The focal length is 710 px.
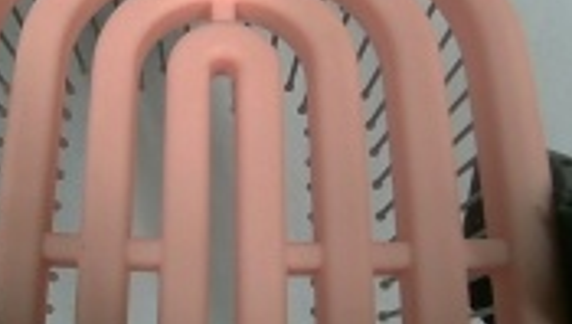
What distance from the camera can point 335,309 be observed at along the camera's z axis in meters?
0.07

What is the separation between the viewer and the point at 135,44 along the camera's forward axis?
0.08 metres

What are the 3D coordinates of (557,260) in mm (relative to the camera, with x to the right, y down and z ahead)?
(27, 10, 78)

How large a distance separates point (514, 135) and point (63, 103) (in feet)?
0.16

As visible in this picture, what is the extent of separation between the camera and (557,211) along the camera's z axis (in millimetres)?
79

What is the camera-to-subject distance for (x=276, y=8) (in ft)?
0.27

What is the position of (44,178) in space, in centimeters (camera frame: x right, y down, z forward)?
(-2.5, 0.2, 7.1)

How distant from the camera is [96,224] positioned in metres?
0.07

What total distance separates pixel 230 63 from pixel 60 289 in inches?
4.26

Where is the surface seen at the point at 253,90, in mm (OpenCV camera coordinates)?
(-4, -8, 78)

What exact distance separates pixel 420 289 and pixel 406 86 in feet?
0.07

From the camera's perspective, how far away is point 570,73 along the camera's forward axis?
17.8 centimetres

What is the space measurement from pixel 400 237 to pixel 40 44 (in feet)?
0.14

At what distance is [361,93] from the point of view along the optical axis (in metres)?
0.08

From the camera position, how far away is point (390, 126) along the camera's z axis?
0.08 metres

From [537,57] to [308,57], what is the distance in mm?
112

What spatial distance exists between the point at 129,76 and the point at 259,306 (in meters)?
0.03

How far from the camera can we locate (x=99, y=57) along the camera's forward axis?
2.98 inches
